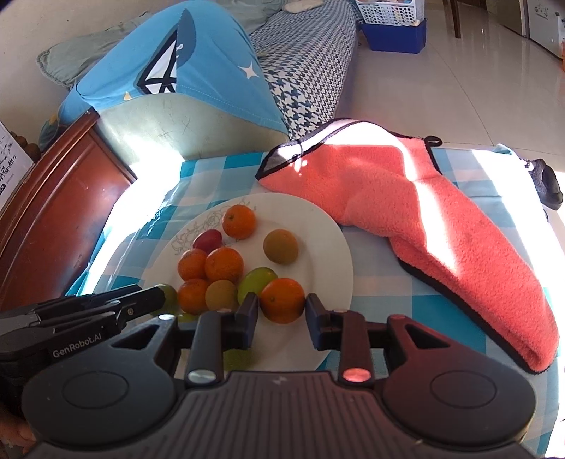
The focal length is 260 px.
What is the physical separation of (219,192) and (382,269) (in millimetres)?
222

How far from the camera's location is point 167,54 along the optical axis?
24.1 centimetres

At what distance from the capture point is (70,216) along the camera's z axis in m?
0.334

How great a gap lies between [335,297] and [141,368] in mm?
138

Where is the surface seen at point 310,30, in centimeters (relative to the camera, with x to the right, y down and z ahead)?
(10.1, -64.3, 62.8)

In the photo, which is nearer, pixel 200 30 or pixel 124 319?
pixel 124 319

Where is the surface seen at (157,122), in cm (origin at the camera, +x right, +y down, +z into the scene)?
(-18.3, -17.4, 34.0)

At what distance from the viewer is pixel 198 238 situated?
0.806 ft

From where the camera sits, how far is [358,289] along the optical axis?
18.4cm

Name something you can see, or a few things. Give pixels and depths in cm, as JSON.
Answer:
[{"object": "white plate", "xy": [339, 254], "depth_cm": 19.0}, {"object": "orange", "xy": [283, 300], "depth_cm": 13.0}, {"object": "coral fleece towel", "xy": [441, 219], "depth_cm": 14.8}]

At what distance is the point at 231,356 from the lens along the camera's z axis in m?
0.161

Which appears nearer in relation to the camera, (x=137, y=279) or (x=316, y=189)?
(x=316, y=189)

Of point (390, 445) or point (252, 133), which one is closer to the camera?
point (390, 445)

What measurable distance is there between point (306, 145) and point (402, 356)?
256mm

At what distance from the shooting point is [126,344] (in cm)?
6.9

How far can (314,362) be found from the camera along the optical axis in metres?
0.147

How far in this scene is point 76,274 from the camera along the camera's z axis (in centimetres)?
34.4

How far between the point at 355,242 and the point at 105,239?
40.2 centimetres
